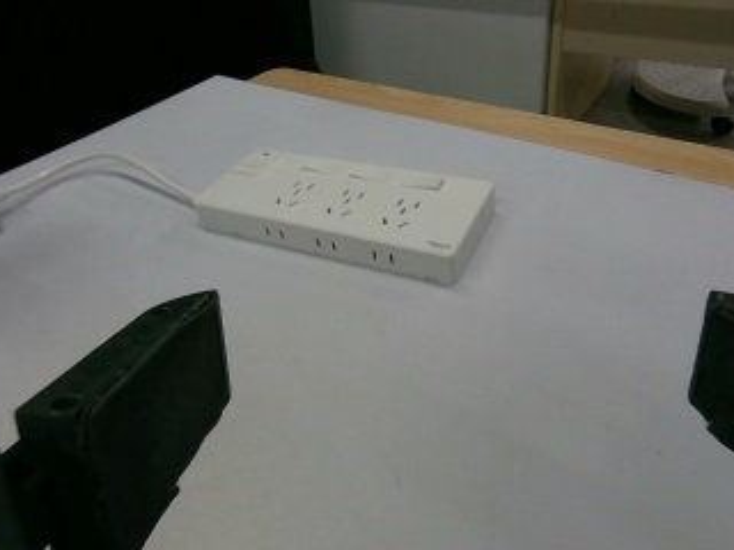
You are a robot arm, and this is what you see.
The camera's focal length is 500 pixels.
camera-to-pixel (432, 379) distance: 26 centimeters
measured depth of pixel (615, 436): 22 centimeters
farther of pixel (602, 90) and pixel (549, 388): Pixel (602, 90)
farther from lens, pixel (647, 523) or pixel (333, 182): Pixel (333, 182)
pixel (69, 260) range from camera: 40 centimeters
